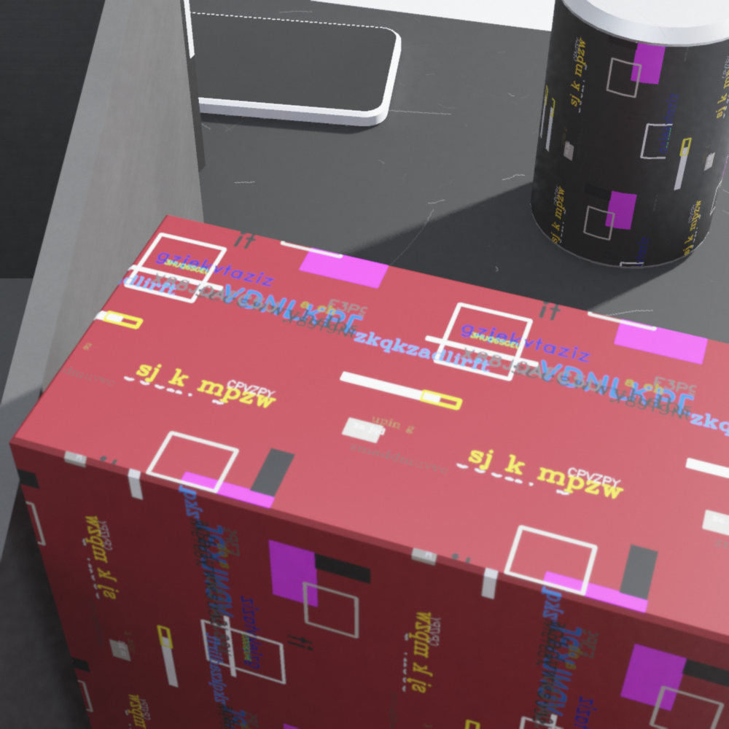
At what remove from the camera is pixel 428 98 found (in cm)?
61.0

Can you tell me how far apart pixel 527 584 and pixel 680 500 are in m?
0.03

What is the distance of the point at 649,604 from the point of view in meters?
0.18

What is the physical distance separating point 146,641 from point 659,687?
3.65 inches

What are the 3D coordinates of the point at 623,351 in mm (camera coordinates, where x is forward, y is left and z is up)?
(220, -43, 2)

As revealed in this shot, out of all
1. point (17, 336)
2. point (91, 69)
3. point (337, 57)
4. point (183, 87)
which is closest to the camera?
point (91, 69)

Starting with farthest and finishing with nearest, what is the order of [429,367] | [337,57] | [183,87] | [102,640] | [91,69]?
[337,57] > [183,87] > [91,69] > [102,640] > [429,367]

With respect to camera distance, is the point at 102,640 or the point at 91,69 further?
the point at 91,69

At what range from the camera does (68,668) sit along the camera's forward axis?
27.6cm

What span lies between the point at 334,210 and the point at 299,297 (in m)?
0.33

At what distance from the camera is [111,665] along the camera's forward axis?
249 millimetres

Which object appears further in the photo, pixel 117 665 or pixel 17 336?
pixel 17 336

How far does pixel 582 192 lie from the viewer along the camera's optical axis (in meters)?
0.51

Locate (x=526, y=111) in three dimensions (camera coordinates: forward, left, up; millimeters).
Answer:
(603, -74, 115)

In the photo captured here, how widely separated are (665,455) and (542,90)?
0.43 metres

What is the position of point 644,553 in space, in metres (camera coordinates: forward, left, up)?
(0.191, -0.040, -0.027)

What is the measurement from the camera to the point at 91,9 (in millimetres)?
433

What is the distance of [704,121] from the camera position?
1.565ft

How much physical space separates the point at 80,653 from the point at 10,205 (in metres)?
0.28

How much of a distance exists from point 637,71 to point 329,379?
284mm

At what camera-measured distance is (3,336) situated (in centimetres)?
49.7

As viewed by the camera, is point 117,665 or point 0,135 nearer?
point 117,665

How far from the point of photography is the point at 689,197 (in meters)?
0.50
